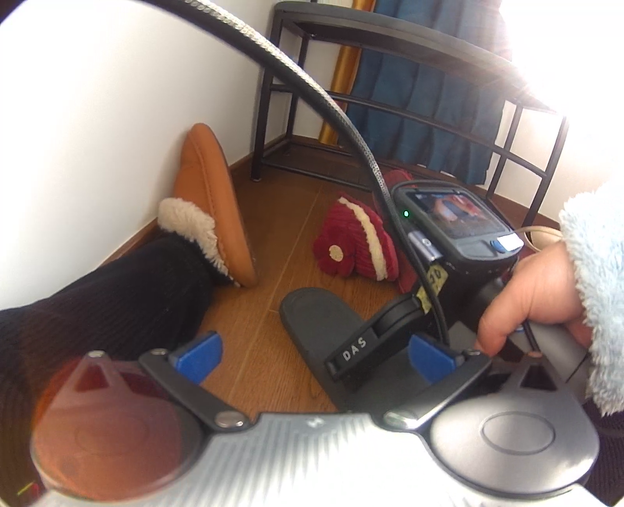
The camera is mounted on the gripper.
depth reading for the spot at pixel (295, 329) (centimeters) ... 33.5
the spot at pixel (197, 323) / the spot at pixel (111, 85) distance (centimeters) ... 29.4
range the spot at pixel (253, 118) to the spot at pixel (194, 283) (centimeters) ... 52.2
